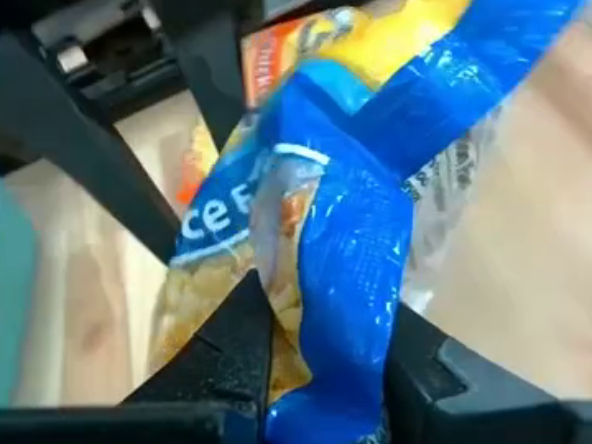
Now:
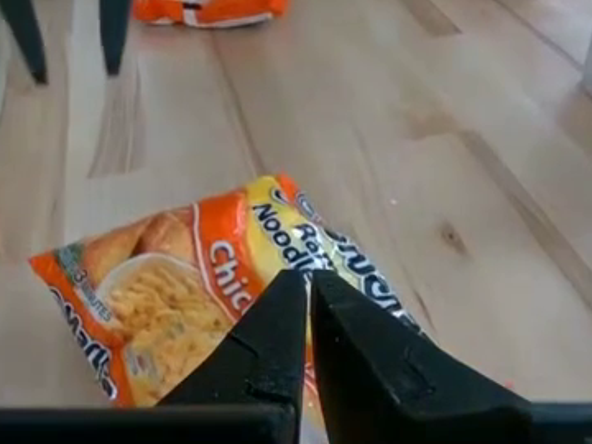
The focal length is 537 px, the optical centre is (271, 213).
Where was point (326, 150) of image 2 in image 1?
out of view
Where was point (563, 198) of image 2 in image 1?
out of view
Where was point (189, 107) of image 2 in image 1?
hidden
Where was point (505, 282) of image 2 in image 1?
out of view
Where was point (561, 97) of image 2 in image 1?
out of view
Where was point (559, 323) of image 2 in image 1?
out of view
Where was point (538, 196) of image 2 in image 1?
out of view
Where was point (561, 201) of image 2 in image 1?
out of view
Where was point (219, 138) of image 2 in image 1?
hidden
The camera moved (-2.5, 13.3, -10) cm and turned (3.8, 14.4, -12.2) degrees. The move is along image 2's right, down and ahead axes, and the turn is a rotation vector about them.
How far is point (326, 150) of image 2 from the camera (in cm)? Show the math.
Match in image 1: out of view, so can't triangulate
Depth by eye ≈ 28.4 cm
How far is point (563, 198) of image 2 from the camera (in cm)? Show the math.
Match in image 1: out of view, so can't triangulate
Depth by eye ≈ 25.3 cm
